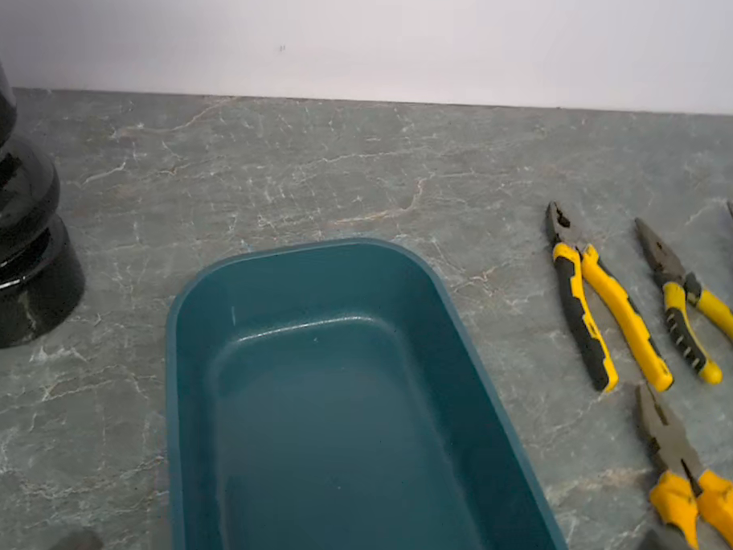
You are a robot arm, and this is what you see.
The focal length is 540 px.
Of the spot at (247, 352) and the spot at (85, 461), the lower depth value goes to the spot at (85, 461).
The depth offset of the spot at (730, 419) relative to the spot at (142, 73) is -20.4 cm.
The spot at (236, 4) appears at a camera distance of 54.4 cm.
